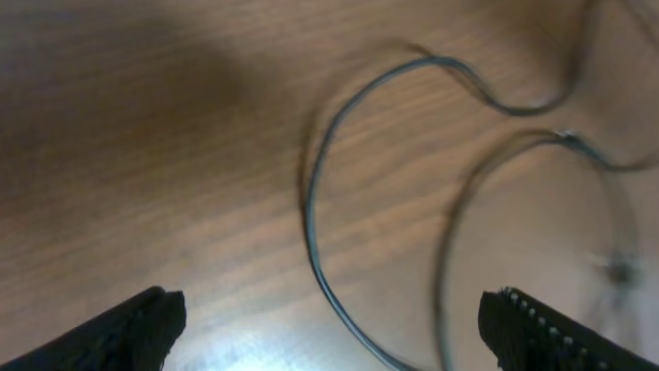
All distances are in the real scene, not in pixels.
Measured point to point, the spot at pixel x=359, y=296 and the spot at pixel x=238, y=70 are 15.0 cm apart.
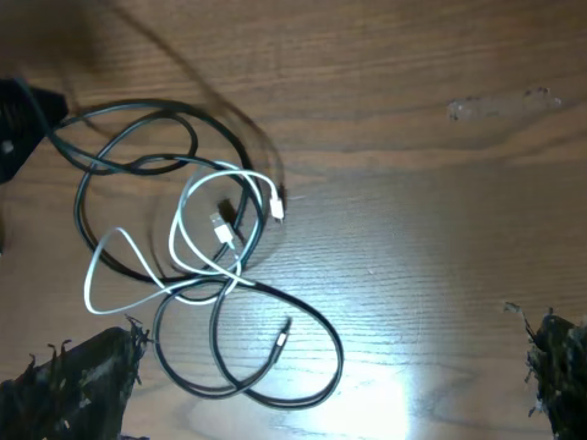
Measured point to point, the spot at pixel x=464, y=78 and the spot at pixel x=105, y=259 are 34.3 cm apart.
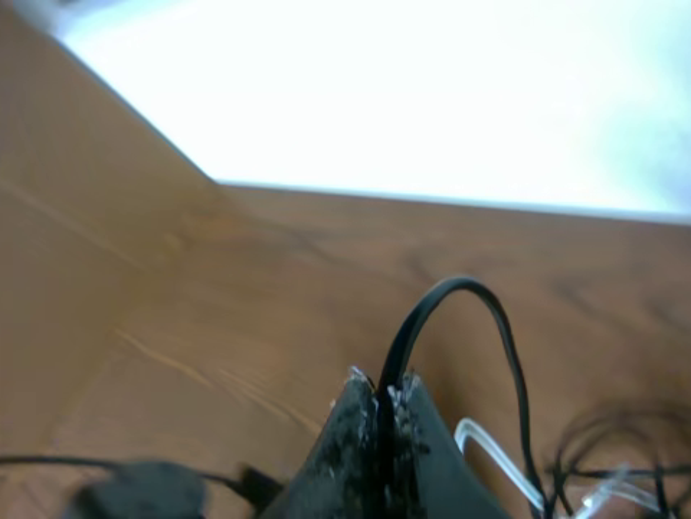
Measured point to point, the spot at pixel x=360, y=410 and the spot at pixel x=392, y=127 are 51.3 cm apart.
